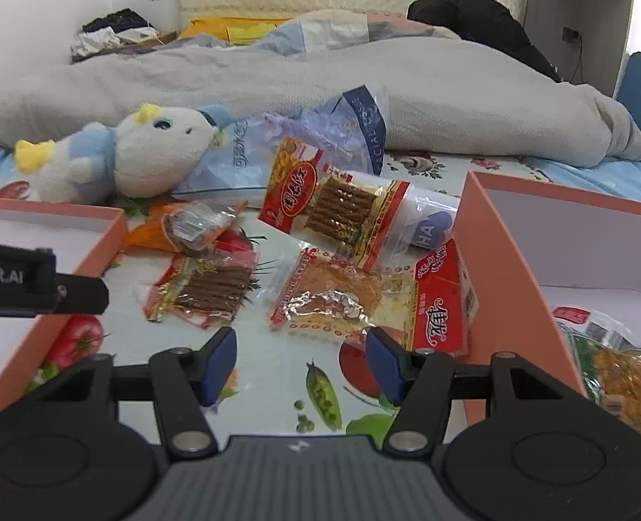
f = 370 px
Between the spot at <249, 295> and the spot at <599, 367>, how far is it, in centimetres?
28.1 cm
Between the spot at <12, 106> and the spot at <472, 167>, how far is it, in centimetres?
82.9 cm
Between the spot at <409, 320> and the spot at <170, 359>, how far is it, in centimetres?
23.8 cm
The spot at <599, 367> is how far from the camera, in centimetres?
18.7 cm
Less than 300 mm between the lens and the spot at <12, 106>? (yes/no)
no
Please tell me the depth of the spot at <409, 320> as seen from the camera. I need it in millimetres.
295 mm
